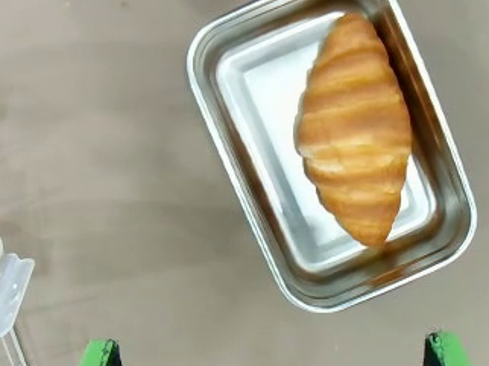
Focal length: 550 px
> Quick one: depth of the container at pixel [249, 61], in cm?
About 35.5cm
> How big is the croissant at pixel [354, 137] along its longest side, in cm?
About 14.1cm
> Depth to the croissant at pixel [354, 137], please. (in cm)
About 31.8cm
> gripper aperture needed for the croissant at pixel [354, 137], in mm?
About 69mm
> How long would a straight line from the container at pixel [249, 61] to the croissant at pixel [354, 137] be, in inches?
About 3.6in
